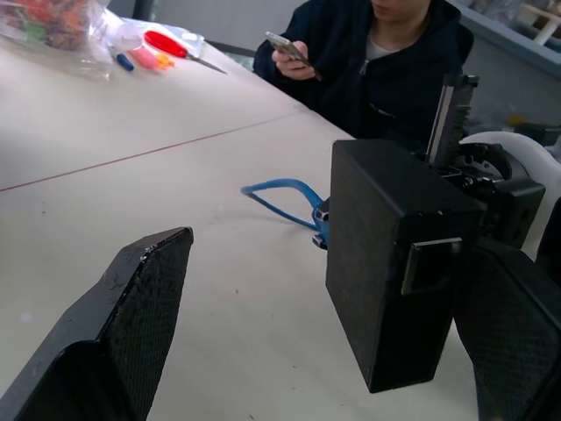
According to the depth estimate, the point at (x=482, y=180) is 13 centimeters from the camera.
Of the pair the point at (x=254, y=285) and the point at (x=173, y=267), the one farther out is the point at (x=254, y=285).
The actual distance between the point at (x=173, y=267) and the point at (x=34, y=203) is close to 22 centimeters.
